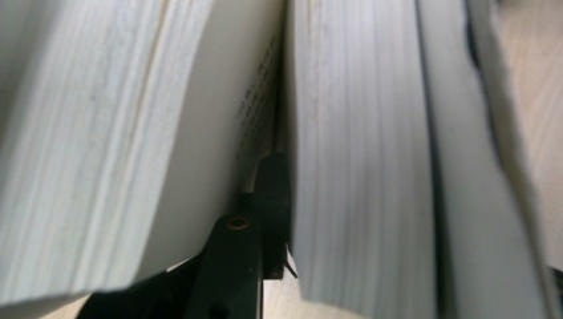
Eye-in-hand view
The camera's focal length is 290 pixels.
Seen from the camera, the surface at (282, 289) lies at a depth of 22.6 centimeters.
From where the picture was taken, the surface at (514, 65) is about 20.8 centimeters away.
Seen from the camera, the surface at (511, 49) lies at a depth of 21.0 centimeters.
